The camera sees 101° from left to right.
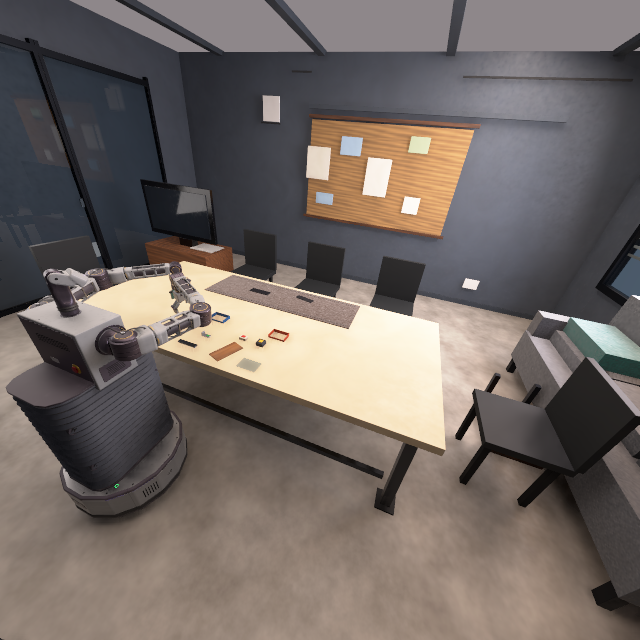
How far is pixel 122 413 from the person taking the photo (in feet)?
4.219

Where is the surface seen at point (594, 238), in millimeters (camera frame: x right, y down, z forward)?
(3516, -1044, 3350)

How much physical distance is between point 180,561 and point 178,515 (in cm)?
22.1

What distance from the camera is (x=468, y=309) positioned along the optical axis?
4.141m

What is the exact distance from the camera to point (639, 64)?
2622 mm

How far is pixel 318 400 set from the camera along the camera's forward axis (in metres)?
1.344

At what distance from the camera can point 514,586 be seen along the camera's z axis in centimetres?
136.3

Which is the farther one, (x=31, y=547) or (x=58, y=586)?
(x=31, y=547)

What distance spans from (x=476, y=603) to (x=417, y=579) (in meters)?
0.284

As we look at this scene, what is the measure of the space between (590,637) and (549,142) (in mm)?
4294

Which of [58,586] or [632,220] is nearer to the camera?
[58,586]

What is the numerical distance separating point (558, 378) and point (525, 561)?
1.305 meters

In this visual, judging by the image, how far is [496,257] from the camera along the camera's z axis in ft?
12.531

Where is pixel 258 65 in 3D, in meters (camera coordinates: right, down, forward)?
(-0.877, -3.631, 3.732)

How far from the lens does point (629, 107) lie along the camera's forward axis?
276.9 centimetres

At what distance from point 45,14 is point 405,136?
13.355 feet

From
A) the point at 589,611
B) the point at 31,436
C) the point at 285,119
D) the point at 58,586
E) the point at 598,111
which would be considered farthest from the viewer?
the point at 285,119

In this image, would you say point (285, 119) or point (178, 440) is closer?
point (178, 440)

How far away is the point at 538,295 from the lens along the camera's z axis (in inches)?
151.96

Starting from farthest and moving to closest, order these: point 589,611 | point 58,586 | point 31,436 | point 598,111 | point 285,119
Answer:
point 285,119, point 598,111, point 31,436, point 589,611, point 58,586

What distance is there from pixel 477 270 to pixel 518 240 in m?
0.612

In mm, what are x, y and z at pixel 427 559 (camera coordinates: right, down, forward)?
(586, 1305, 1425)

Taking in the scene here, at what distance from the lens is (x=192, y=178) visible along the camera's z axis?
15.851ft
